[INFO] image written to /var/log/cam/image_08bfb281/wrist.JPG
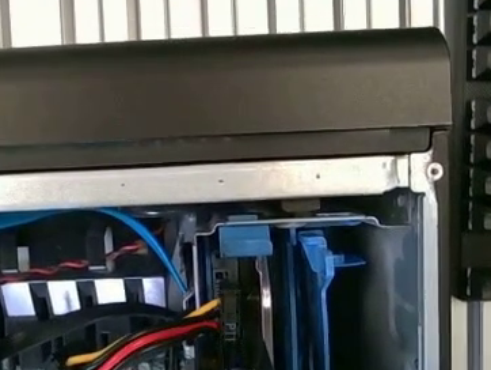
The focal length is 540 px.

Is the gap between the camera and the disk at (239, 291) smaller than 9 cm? No.
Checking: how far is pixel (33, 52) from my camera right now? About 15.4 cm.
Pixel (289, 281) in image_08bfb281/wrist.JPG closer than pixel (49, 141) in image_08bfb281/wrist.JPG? No.
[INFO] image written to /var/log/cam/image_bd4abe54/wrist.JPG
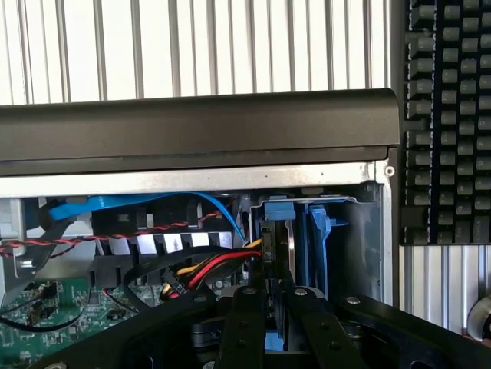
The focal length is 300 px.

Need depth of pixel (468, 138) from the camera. About 28.9 cm.
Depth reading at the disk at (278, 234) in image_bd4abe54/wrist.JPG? About 17.2 cm.
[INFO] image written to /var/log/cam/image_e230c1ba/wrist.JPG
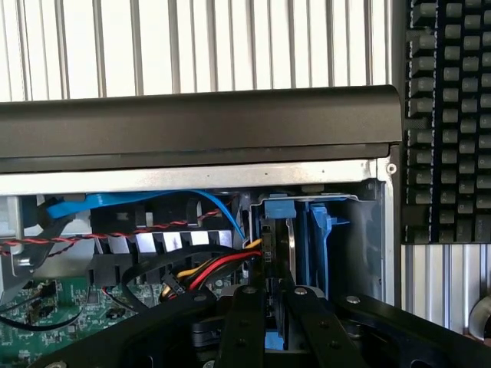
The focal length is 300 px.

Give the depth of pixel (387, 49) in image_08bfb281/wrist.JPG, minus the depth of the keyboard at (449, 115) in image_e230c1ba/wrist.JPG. -12.1 cm.
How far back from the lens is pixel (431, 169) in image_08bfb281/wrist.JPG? About 16.0 cm.
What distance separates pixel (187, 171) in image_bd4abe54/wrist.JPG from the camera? About 15.0 cm.
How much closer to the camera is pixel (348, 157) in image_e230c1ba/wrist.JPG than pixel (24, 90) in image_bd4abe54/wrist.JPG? 17.7 cm.
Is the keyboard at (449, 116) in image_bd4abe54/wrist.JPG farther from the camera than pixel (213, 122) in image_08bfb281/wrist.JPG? Yes.
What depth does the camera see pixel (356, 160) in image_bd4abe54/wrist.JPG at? About 14.9 cm.
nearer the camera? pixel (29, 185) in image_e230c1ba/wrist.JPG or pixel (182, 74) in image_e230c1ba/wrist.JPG Pixel (29, 185) in image_e230c1ba/wrist.JPG.
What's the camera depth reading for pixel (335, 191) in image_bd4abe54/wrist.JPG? About 16.9 cm.
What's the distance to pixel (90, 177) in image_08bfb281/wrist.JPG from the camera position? About 15.1 cm.
